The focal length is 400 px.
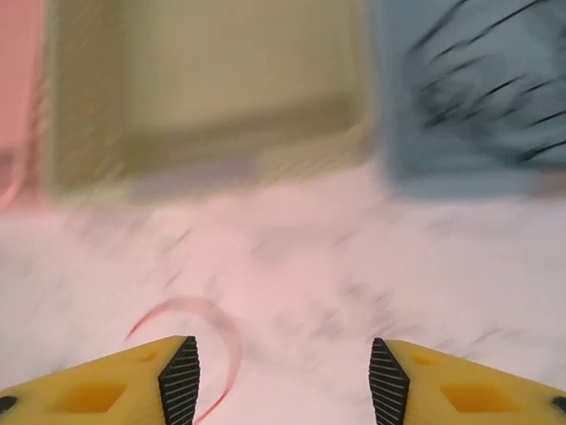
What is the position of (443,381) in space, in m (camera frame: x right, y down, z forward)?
(0.029, 0.030, 0.072)

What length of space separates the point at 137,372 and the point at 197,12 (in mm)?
341

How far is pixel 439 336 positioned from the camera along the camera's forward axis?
0.251m

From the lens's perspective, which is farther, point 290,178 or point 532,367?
point 290,178

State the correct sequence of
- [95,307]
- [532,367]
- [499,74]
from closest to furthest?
1. [532,367]
2. [499,74]
3. [95,307]

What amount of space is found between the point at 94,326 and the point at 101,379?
0.284 metres

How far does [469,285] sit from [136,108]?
0.295m

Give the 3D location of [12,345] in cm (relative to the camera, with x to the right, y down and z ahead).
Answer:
(-23.2, 11.5, 34.1)

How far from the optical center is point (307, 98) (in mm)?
299

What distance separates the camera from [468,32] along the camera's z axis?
27.3 centimetres

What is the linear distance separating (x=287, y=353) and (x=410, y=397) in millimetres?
220

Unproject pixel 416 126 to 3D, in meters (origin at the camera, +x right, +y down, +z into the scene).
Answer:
(0.092, -0.059, 0.273)

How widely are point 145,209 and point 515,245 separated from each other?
27.0 cm

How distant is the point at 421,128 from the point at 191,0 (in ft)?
0.758

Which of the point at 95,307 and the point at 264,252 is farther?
the point at 95,307

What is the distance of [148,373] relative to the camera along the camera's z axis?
72mm

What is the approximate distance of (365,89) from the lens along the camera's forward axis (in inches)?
11.27

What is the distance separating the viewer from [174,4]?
1.151ft

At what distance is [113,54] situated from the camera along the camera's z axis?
1.098 ft

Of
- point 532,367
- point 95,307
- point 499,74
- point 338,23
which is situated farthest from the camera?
point 95,307

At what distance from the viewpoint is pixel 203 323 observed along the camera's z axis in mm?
297

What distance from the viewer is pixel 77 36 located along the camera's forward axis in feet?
0.976

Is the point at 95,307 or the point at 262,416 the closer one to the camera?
the point at 262,416
